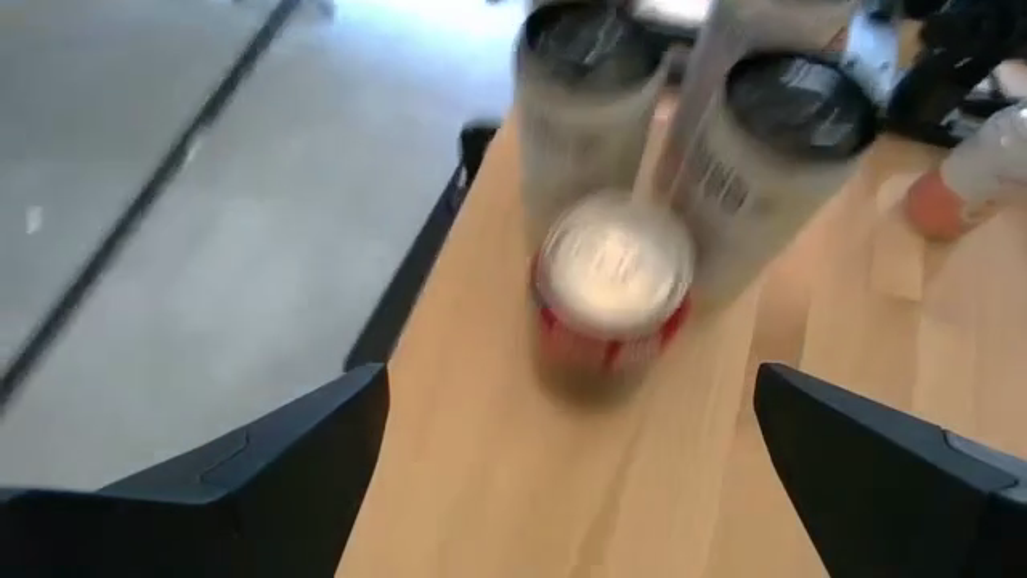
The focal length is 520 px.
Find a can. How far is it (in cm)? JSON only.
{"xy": [589, 56], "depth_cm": 18.2}
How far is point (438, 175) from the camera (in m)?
1.472
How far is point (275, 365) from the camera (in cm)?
124.3
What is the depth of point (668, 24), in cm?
58.2
